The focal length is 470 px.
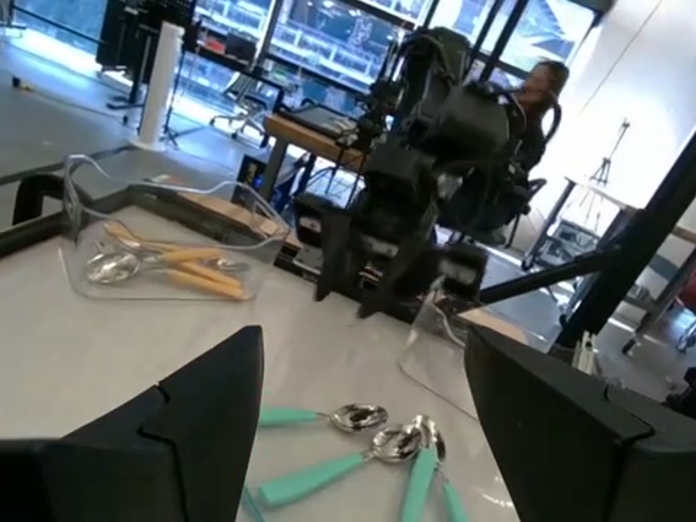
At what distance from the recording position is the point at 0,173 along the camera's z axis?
7.383ft

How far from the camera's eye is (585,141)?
13.414 ft

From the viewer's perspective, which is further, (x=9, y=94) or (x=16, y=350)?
(x=9, y=94)

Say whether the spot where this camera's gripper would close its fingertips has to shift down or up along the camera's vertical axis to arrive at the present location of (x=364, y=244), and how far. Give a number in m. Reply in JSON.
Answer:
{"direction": "up", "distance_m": 0.035}

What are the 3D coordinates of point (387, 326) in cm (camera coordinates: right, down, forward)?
(5.8, 9.8, 69.8)

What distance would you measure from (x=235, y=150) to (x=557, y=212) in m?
2.766

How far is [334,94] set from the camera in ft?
14.241

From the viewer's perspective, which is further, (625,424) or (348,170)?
(348,170)

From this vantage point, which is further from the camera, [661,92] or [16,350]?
[661,92]

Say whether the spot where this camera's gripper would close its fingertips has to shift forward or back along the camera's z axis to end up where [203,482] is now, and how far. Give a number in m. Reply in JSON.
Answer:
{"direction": "back", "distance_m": 0.043}

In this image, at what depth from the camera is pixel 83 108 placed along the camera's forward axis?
139.53 inches

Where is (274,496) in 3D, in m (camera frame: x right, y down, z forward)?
(-0.056, 0.180, 0.352)

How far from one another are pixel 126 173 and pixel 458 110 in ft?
9.397

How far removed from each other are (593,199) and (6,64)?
4.850 meters

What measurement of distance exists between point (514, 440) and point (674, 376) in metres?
4.106

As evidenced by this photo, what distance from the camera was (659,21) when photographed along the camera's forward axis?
376.5 centimetres

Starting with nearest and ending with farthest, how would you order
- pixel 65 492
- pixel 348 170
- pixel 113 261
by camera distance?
pixel 65 492 → pixel 113 261 → pixel 348 170

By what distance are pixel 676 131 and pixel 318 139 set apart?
10.825 feet

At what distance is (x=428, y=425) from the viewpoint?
498 mm

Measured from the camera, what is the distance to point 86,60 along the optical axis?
4263 mm

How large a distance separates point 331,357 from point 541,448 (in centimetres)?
50.6

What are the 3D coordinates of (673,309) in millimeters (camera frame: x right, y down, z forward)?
(2601, 390, 3866)

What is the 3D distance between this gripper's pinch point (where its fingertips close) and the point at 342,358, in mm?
481

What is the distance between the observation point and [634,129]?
3.910 meters

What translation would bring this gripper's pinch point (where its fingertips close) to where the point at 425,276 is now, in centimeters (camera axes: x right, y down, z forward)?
(5.9, -0.7, 28.2)

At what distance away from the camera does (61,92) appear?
11.480 feet

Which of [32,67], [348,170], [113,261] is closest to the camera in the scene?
[113,261]
